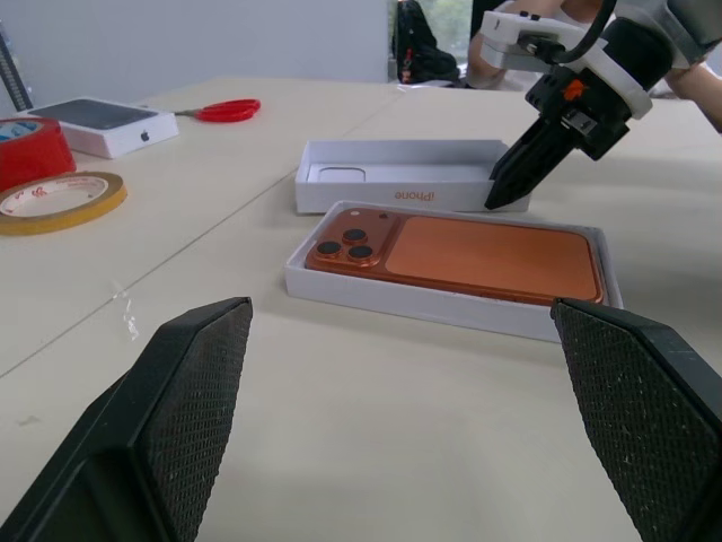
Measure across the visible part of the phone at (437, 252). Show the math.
Actual size ≈ 15.6 cm
Edges: (320, 238), (599, 273)
Apparent size = √((599 − 320)² + (273 − 238)²) = 281 px
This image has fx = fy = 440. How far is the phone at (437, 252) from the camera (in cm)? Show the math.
Depth = focal length × actual size / apparent size = 440 × 15.6 / 281 = 24.4 cm
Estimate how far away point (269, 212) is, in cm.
35.1
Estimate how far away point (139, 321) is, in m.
0.243
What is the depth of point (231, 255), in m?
0.298
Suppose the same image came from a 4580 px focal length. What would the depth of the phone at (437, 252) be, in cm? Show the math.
Depth = focal length × actual size / apparent size = 4580 × 15.6 / 281 = 254.3 cm
